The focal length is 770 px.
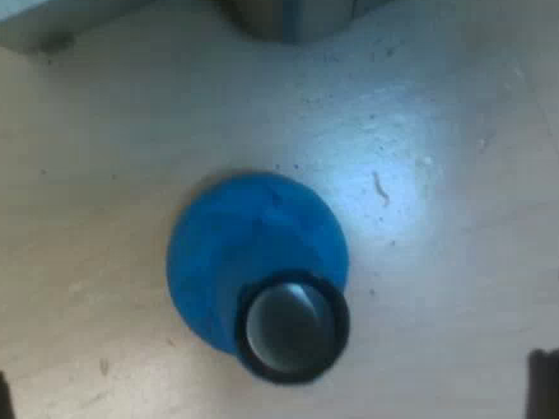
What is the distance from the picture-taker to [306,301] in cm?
15.1

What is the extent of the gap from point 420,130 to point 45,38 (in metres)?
0.104

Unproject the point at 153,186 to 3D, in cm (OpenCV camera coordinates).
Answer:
(-3.5, -0.6, 21.4)

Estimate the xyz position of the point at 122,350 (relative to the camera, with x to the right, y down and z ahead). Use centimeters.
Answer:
(-4.5, 4.0, 21.8)

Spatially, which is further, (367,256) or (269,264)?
(367,256)

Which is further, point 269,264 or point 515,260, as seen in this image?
point 515,260

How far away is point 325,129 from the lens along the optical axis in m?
0.218

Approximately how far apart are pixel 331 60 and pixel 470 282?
0.076m

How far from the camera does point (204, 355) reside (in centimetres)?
22.1

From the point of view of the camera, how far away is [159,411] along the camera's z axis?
0.725ft

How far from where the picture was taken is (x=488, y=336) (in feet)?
0.758

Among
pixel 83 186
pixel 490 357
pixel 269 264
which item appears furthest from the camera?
pixel 490 357

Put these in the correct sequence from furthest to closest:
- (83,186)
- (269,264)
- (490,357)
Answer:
1. (490,357)
2. (83,186)
3. (269,264)

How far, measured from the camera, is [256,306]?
14.9 centimetres

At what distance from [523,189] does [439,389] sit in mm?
63

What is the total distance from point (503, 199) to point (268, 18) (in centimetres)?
8.9

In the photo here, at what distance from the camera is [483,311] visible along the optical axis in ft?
0.755

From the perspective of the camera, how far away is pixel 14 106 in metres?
0.207

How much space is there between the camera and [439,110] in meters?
0.222

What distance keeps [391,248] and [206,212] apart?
5.7cm

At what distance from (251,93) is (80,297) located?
2.93 inches

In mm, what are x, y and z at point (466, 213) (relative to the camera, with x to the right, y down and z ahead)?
(54, 1, 226)
